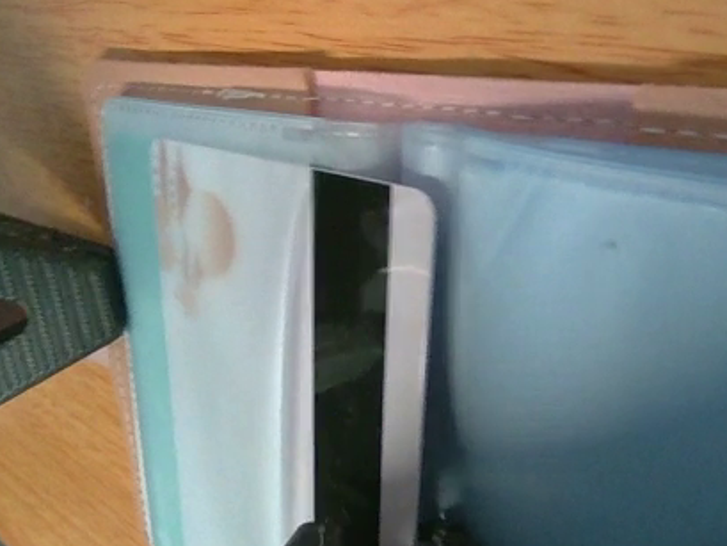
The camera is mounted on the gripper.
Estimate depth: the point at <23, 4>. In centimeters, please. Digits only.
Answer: 14.3
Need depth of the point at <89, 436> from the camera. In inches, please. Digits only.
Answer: 6.8
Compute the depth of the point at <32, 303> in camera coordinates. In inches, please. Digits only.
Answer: 4.7
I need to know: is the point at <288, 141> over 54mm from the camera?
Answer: Yes
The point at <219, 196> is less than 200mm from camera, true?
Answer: Yes
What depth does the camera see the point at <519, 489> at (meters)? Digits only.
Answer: 0.077
